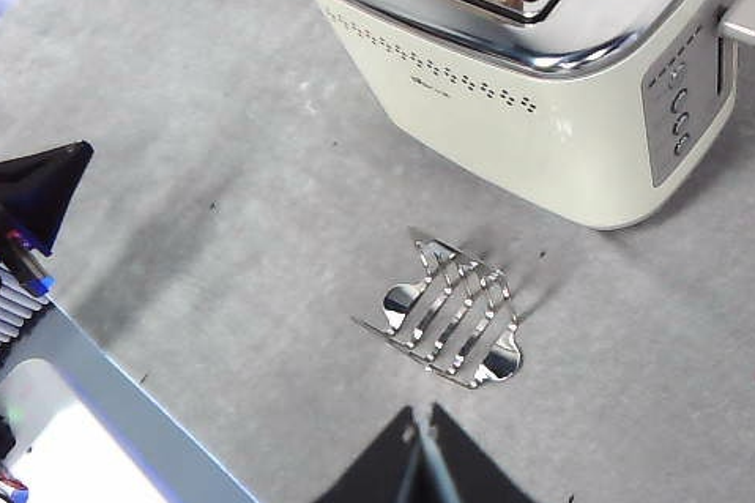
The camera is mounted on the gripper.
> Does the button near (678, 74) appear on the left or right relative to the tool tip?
Right, I think.
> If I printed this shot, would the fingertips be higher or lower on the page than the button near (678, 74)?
In the shot, the fingertips appear lower than the button near (678, 74).
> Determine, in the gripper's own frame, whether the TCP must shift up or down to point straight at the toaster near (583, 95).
It's up.
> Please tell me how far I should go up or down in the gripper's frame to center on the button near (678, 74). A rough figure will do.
Move 4 centimetres up.
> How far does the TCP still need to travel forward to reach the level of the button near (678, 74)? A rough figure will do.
I'd say 27 centimetres.
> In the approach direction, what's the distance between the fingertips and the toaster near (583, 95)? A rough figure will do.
Estimated 25 centimetres.
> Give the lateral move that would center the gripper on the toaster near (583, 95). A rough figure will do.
My estimate is 8 centimetres right.
